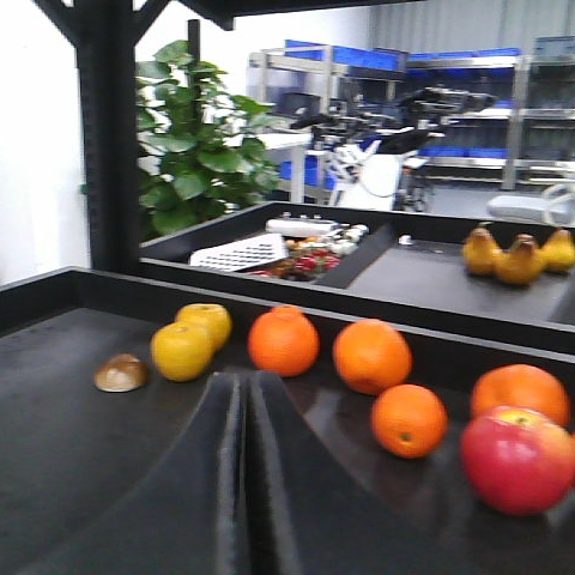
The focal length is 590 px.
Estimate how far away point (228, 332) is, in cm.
86.8
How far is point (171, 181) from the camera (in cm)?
244.6
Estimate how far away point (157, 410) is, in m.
0.71
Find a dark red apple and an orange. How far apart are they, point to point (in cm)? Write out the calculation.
Dark red apple: at (519, 455), depth ~ 50.2 cm
Orange: at (409, 418), depth ~ 59.5 cm
Gap across the image ~ 6.6 cm
Depth gap = 59.5 - 50.2 = 9.3 cm
Straight-line distance = sqrt(gap across the image**2 + depth gap**2) = sqrt(6.6**2 + 9.3**2) = 11.4 cm
